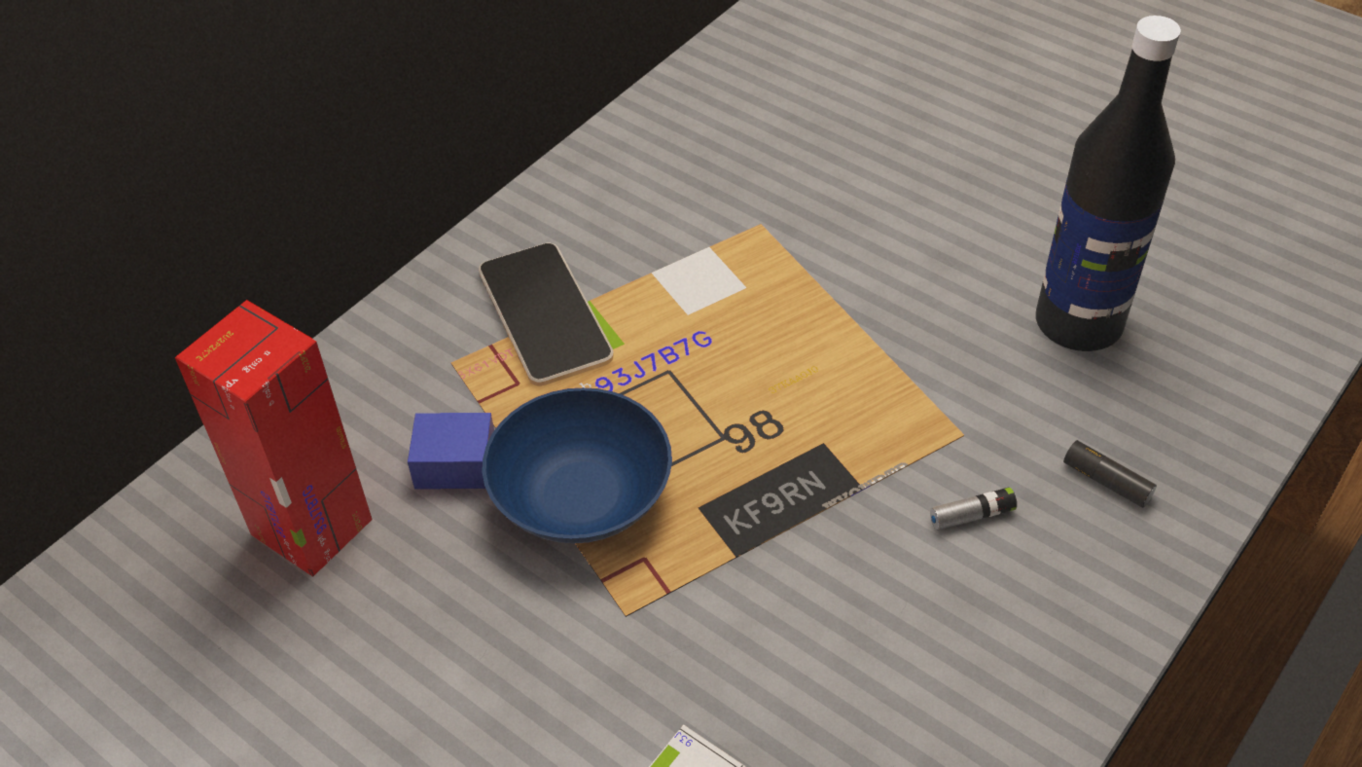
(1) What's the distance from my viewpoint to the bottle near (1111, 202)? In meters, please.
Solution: 1.11 m
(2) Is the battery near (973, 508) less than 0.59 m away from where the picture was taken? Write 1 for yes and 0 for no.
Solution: 0
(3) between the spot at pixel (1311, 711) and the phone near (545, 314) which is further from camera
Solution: the phone near (545, 314)
